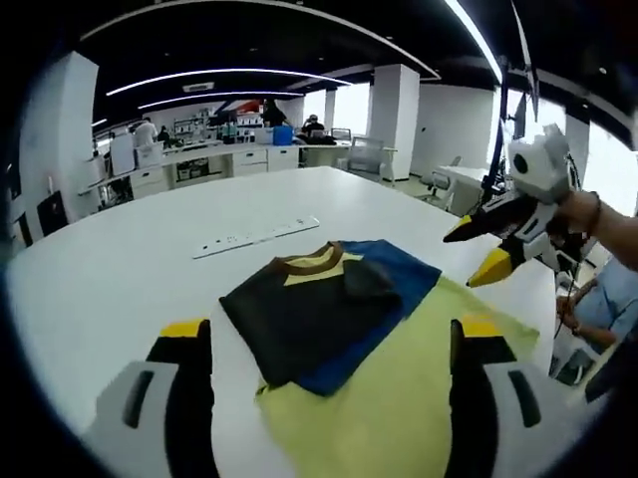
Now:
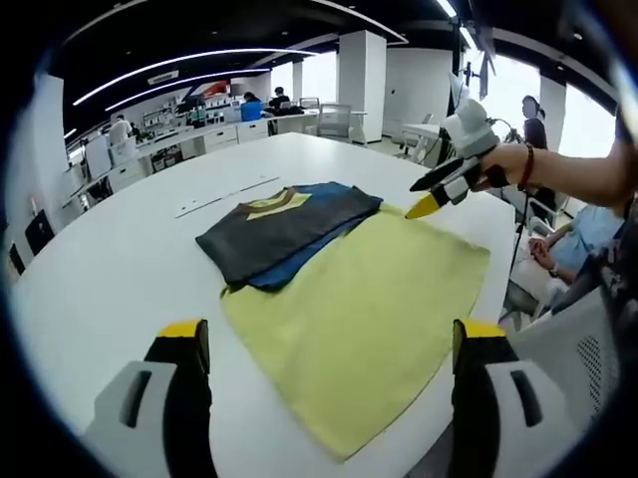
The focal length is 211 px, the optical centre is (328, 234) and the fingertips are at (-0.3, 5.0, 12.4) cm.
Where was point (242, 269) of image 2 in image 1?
[282, 363]
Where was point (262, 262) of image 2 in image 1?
[307, 356]
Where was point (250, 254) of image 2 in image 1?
[292, 341]
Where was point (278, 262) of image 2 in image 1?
[328, 357]
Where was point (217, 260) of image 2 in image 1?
[249, 340]
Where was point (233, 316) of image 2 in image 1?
[275, 423]
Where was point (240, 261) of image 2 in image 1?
[279, 350]
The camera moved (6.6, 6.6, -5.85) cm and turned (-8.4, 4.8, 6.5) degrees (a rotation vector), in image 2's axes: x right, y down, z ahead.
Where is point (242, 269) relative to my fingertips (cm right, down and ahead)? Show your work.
In image 1: (282, 363)
Lens distortion: too large to triangulate
Depth by eye ≈ 26.5 cm
Right of the camera ≈ -11.6 cm
Down from the camera ≈ 4.7 cm
Offset = (right, down, depth) - fingertips = (-11.6, 4.7, 26.5) - (-0.3, 5.0, 12.4) = (-11.3, -0.3, 14.1) cm
Between the fingers? no
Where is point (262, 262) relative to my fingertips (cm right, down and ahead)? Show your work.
In image 1: (307, 356)
Lens distortion: too large to triangulate
Depth by eye ≈ 27.9 cm
Right of the camera ≈ -9.1 cm
Down from the camera ≈ 3.9 cm
Offset = (right, down, depth) - fingertips = (-9.1, 3.9, 27.9) - (-0.3, 5.0, 12.4) = (-8.8, -1.1, 15.5) cm
Between the fingers? no
